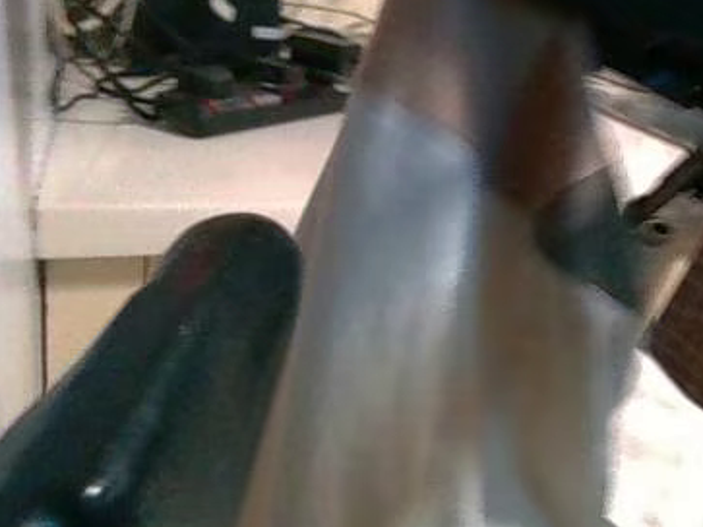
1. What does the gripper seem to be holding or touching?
A shiny silver and brown object
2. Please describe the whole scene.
A blurry, shiny silver and brown object fills the middle of the view, with a dark, rounded gripper finger to its left. Behind them is a white surface with tangled black cables and dark electrical equipment on it.
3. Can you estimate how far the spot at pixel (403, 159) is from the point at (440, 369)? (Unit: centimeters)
4.0
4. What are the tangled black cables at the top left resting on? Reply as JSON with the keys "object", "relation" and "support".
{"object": "tangled black cables", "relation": "on", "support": "white surface"}
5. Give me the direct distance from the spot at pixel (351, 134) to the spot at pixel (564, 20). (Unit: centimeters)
4.4
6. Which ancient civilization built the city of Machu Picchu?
The Inca
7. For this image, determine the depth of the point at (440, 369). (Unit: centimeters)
14.8
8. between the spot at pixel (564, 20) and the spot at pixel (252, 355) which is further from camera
spot at pixel (564, 20)
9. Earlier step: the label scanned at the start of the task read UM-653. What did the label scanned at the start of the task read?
The label read UM-653.
